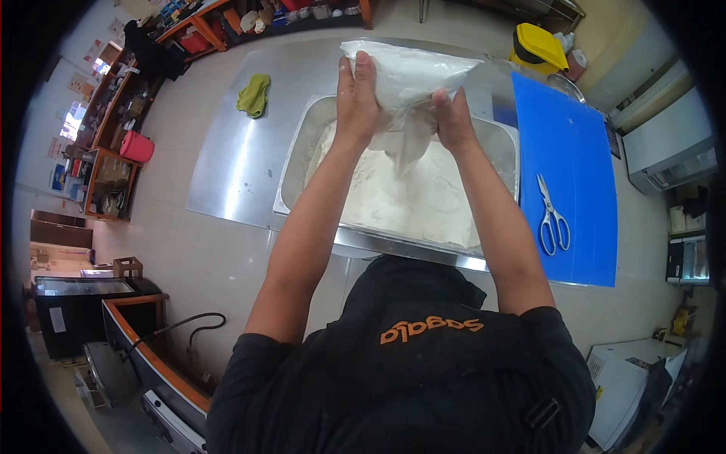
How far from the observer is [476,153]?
28.9 cm

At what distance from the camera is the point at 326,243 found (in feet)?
1.065

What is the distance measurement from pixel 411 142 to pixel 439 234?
314mm

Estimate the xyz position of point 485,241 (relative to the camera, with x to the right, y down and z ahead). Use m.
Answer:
(0.177, 0.017, 0.326)

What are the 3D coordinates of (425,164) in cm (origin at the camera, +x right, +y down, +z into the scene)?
(15.0, -17.5, 59.7)

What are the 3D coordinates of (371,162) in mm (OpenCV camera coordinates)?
(4, -179, 602)

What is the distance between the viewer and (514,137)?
0.436m

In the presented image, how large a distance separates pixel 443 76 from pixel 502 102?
62.1 centimetres

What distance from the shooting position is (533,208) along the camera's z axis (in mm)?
455

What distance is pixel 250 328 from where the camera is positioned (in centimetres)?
25.0

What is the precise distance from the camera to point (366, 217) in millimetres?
604

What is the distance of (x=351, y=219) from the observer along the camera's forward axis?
0.617 meters

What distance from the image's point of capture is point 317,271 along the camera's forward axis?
12.97 inches

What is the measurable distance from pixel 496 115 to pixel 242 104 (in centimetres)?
88.7

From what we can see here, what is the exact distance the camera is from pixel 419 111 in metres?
0.269

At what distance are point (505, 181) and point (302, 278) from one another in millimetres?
486

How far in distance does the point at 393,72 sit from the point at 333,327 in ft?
0.997
